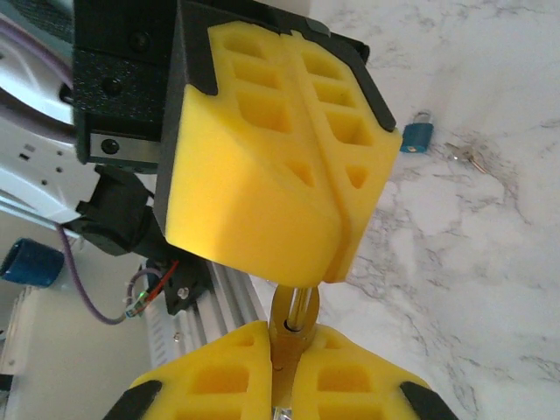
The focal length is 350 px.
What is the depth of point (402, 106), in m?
0.338
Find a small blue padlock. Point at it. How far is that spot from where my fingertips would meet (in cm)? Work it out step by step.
Where the fingertips would meet: pixel (281, 345), depth ~ 9.3 cm
Small blue padlock: pixel (416, 135), depth ~ 30.0 cm
Forward = object depth - fingertip depth = 30.0 - 9.3 = 20.7 cm
Right of the fingertips ~ 11.9 cm
Down from the fingertips ~ -10.4 cm
Distance = sqrt(forward**2 + right**2 + down**2) = sqrt(20.7**2 + 11.9**2 + (-10.4)**2) = 26.0 cm
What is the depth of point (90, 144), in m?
0.120
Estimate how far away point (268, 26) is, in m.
0.090
